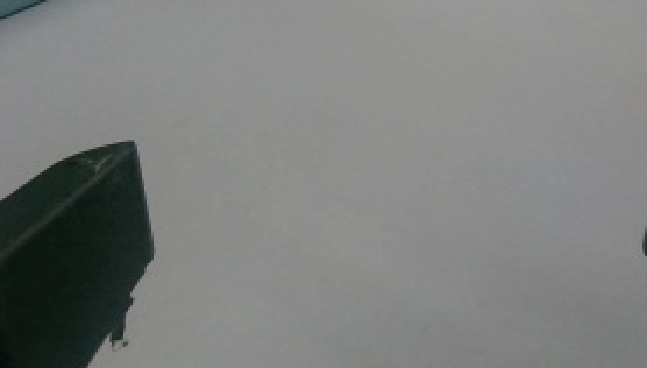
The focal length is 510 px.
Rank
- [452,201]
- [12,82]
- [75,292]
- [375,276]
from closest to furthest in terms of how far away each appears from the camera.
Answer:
[75,292] → [375,276] → [452,201] → [12,82]

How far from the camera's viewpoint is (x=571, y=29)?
31.2 cm

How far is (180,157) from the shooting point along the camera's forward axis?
0.267 m

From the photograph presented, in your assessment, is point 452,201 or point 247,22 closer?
point 452,201

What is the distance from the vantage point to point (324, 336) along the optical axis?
178mm

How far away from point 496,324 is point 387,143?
110 millimetres

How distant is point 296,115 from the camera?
28.2cm

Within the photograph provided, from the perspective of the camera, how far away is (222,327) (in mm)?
187

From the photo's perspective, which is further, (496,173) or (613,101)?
(613,101)

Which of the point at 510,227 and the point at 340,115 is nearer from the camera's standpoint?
the point at 510,227

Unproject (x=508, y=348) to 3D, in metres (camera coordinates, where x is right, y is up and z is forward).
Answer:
(0.061, -0.054, 0.163)

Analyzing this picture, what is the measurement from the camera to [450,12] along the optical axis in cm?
35.1

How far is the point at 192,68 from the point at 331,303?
0.211 meters

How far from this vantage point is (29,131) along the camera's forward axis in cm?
30.6

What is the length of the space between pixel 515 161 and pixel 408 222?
6.2 centimetres

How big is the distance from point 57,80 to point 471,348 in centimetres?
31.7

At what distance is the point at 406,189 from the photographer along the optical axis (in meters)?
0.225

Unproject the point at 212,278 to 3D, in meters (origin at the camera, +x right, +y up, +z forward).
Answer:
(-0.043, -0.037, 0.205)

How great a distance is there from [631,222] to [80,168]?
195mm

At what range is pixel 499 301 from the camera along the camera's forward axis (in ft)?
0.579

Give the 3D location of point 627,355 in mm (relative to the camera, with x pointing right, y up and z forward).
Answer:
(96, -54, 154)

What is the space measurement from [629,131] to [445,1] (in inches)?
7.27

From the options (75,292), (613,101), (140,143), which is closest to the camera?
(75,292)
